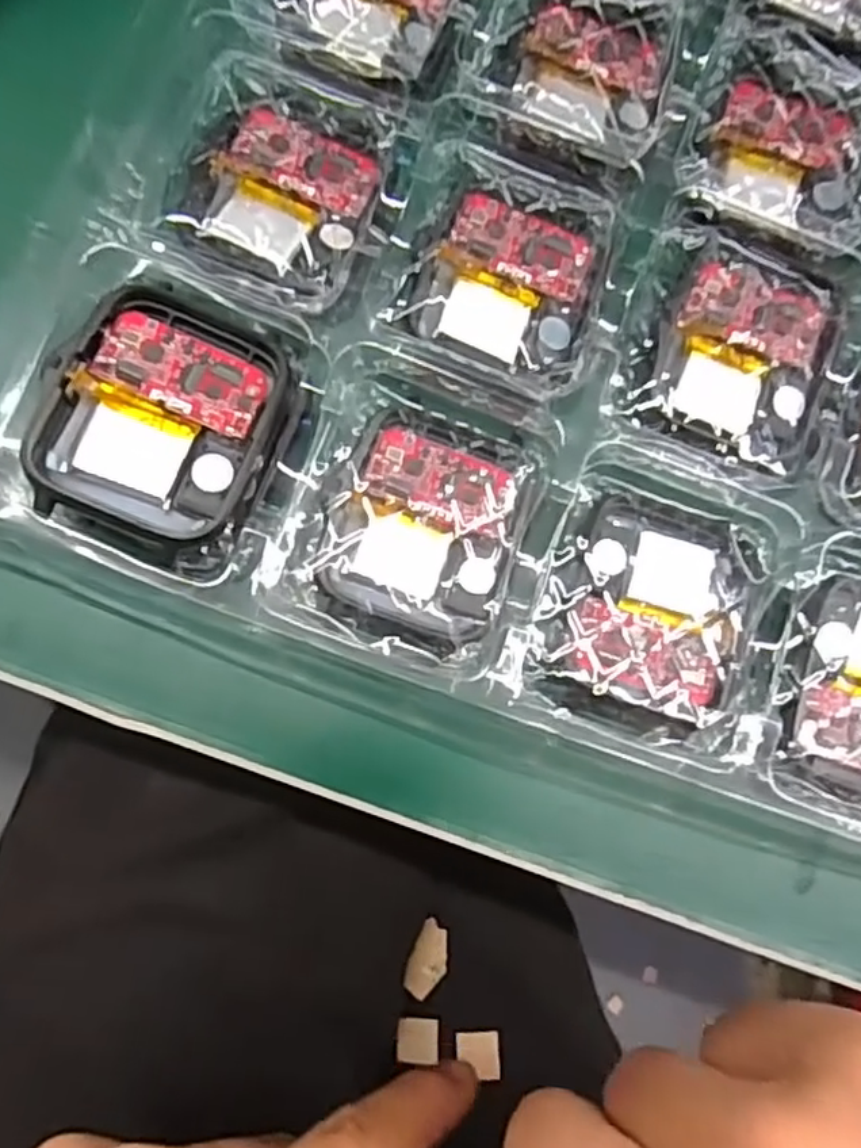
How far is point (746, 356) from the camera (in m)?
0.17
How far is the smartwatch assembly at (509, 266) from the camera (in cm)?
16.9
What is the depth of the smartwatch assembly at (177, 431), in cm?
14.7
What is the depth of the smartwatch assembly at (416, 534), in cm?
15.8
